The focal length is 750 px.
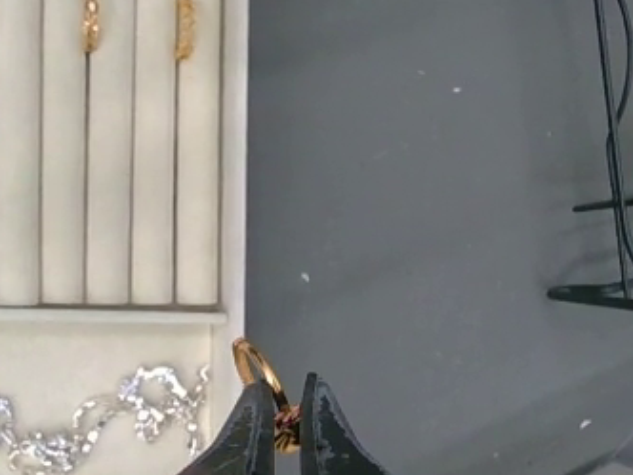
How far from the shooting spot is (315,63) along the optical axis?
0.306 metres

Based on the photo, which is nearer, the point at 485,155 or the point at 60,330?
the point at 60,330

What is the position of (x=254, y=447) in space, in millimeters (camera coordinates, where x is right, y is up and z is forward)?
(-9, -30, 104)

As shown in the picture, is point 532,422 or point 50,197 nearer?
point 50,197

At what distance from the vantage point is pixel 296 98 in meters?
0.303

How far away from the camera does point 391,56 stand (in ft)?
1.046

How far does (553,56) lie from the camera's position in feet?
1.148

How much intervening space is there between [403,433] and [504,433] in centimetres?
5.2

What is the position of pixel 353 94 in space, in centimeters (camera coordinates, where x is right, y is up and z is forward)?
(1.5, 5.8, 31.2)

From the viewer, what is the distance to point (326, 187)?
0.307m

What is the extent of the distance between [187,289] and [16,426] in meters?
0.076

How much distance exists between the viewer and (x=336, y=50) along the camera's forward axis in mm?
310

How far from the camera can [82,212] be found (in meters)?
0.258

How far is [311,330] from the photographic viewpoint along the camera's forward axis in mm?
302

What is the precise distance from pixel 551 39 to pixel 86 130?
0.214 meters

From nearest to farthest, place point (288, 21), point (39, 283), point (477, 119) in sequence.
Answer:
point (39, 283), point (288, 21), point (477, 119)

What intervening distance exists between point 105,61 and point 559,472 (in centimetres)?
26.9

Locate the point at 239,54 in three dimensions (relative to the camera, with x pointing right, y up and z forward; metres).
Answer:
(-0.028, 0.066, 0.275)

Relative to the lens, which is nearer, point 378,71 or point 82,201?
point 82,201

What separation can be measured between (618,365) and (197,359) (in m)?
0.210

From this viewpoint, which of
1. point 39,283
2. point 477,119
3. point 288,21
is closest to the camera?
point 39,283

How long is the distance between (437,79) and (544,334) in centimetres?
12.6

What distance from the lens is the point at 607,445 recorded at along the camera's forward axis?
0.359 m
